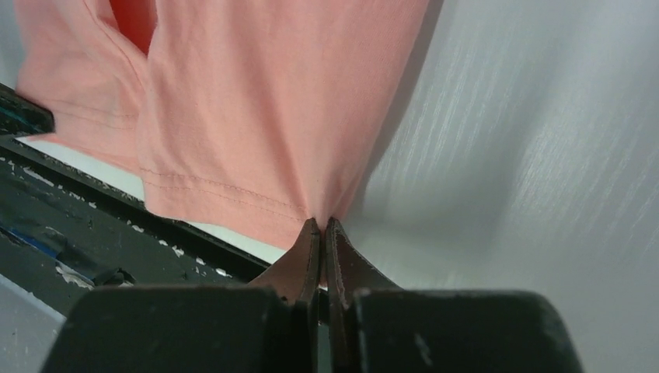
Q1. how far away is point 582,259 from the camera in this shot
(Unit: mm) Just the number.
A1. 118

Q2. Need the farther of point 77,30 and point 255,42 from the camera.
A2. point 77,30

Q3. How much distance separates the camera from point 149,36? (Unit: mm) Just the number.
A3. 159

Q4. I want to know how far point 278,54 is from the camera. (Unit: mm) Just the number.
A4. 136

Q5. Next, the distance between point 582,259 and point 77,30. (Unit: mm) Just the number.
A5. 247

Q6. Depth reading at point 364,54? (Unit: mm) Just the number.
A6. 123

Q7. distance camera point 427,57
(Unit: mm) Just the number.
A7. 120

